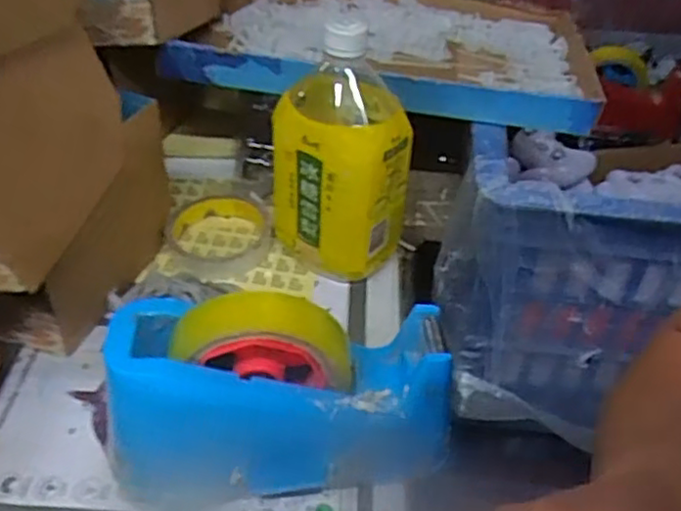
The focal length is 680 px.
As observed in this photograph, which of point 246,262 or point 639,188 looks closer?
point 246,262

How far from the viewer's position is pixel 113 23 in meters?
0.525

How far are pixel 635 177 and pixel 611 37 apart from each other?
366 millimetres

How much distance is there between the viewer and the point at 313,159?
485 millimetres

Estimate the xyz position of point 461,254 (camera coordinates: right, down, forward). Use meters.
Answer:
(0.098, -0.002, 0.552)

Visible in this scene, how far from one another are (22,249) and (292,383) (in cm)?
17.8

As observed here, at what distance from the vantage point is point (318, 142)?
1.551ft

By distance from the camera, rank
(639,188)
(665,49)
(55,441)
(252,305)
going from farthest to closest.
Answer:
1. (665,49)
2. (639,188)
3. (55,441)
4. (252,305)

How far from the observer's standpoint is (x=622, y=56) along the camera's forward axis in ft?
3.515

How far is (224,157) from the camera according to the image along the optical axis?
66.6cm

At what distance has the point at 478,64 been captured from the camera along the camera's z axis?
64.5 centimetres

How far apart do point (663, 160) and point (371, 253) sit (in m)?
0.605

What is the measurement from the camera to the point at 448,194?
25.87 inches

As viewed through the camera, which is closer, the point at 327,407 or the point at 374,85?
the point at 327,407

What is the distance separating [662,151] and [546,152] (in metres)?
0.195

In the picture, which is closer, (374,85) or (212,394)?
(212,394)

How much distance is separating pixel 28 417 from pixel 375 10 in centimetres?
47.7

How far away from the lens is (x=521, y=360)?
0.614 m

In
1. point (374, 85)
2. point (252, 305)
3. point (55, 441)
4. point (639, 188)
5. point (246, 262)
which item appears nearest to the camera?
point (252, 305)

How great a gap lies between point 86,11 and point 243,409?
34.3 centimetres

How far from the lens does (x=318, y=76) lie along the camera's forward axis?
51.7 centimetres

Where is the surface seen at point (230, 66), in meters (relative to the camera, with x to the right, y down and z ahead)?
(-0.089, -0.154, 0.545)

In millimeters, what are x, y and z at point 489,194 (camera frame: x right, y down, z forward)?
(109, -45, 495)
